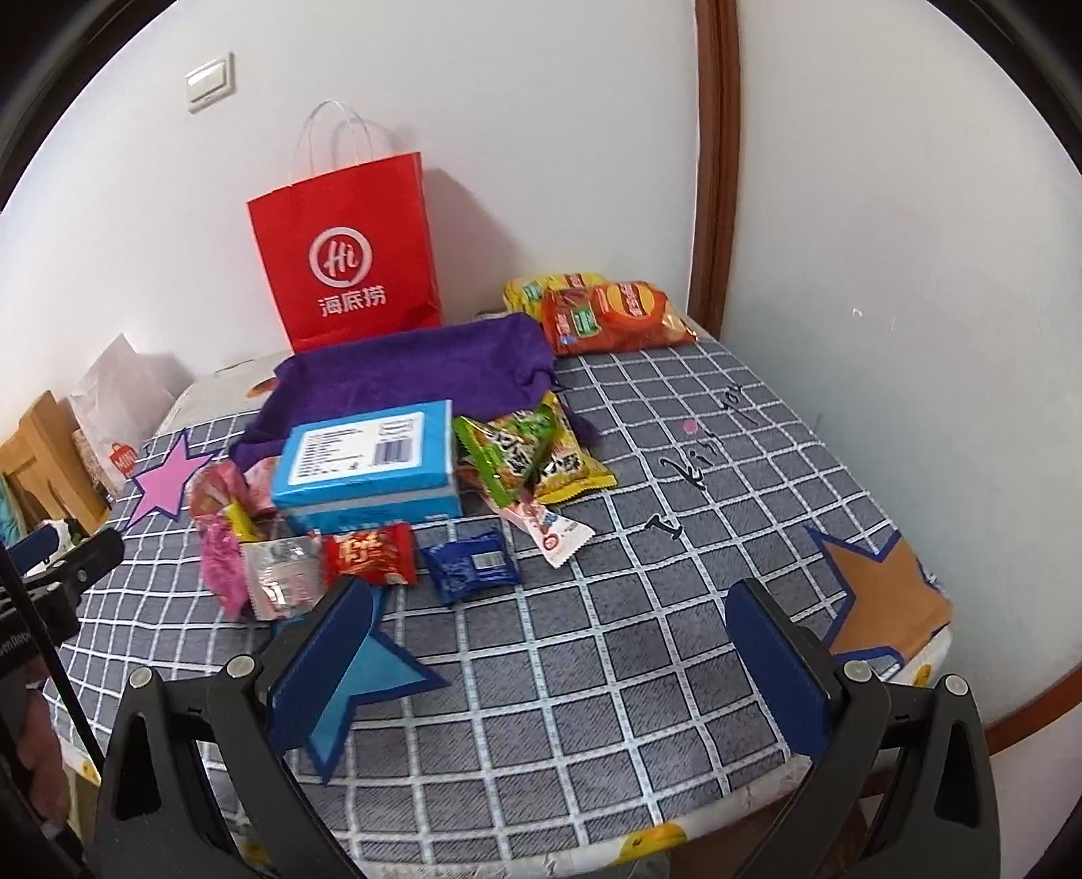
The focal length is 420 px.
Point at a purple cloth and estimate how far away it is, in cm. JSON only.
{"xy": [494, 367], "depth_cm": 48.4}
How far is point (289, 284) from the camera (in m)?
0.441
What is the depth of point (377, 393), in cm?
46.2
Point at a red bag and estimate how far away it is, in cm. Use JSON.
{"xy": [343, 242], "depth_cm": 42.4}
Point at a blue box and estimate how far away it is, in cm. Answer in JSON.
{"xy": [373, 468], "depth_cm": 29.3}
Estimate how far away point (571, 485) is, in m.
0.334
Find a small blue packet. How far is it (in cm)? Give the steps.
Location: (464, 566)
Edge pixels: (432, 577), (509, 554)
Span in pixels = √((509 − 432)² + (577 − 554)²) = 80 px
True span ≈ 5.8 cm
Depth = focal length × true span ÷ span in pixels = 420 × 5.8 ÷ 80 = 30.4 cm
